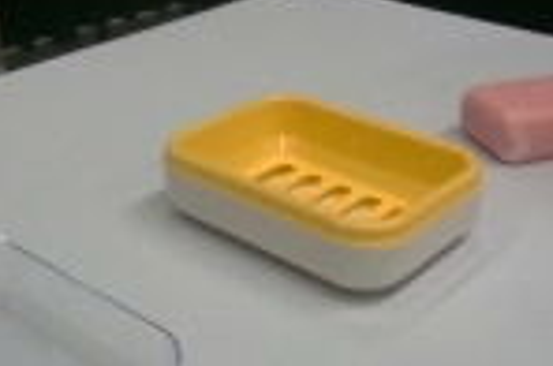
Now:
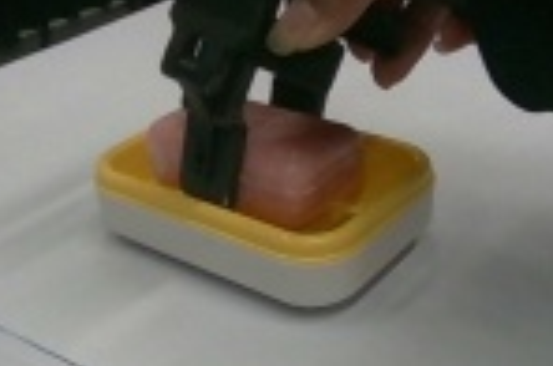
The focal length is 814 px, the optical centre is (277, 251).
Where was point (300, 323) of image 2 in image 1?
[348, 303]
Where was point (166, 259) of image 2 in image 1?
[223, 237]
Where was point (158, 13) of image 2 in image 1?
[225, 13]
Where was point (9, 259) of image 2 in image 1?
[77, 225]
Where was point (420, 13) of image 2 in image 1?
moved
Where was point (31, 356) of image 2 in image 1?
[100, 307]
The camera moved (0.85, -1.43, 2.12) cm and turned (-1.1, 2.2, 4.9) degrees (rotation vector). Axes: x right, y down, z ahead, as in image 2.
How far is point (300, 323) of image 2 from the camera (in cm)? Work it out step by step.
Same point in image 1: (348, 303)
Lens distortion: small
Without the rotation = (348, 303) rotated by (1.1, -2.2, -4.9) degrees = (320, 282)
Disparity in y = 282 - 323 = -41 px
Pixels from centre = 282 - 251 = 31 px
Depth = (focal length × move down - pixels from centre × move ahead) / disparity = (814 × (-1.43) - 31 × 2.12) / (-41) = (-1164.02 - 65.72) / (-41) = -1229.74 / (-41) = 30.0 cm
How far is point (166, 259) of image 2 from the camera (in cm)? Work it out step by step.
Same point in image 1: (223, 237)
Lens distortion: small
Without the rotation = (223, 237) rotated by (1.1, -2.2, -4.9) degrees = (190, 227)
Disparity in y = 227 - 259 = -32 px
Pixels from centre = 227 - 251 = -24 px
Depth = (focal length × move down - pixels from centre × move ahead) / disparity = (814 × (-1.43) - (-24) × 2.12) / (-32) = (-1164.02 - (-50.88)) / (-32) = -1113.14 / (-32) = 34.8 cm
